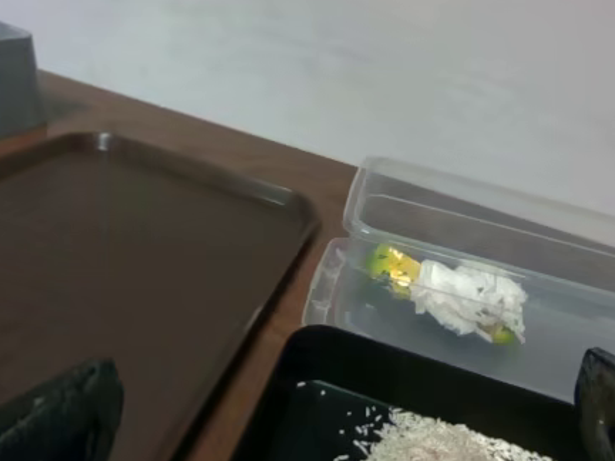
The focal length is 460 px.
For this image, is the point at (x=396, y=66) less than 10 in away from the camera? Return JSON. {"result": false}
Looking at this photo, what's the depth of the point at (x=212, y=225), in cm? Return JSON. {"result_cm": 44.0}
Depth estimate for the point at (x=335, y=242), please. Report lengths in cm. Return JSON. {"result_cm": 44.0}
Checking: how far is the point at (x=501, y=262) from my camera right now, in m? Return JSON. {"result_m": 0.403}
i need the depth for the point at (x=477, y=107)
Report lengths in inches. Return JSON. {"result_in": 21.2}
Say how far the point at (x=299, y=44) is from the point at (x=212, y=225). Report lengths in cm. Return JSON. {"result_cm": 27.8}
